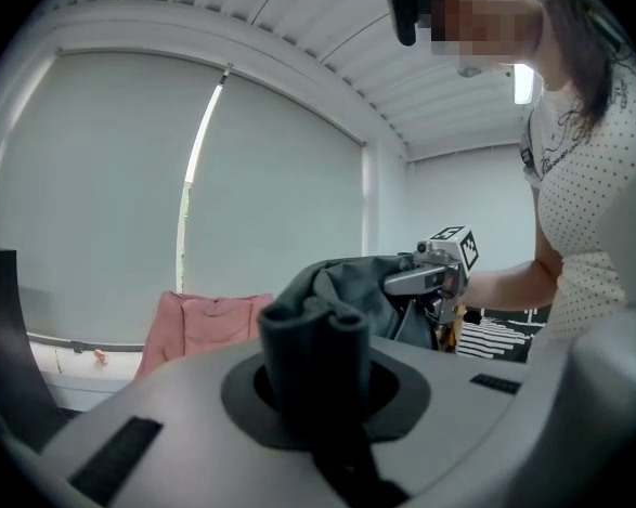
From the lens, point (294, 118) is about 1.21 m away.
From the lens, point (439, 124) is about 1.47 m away.
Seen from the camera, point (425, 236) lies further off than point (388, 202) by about 0.29 m.
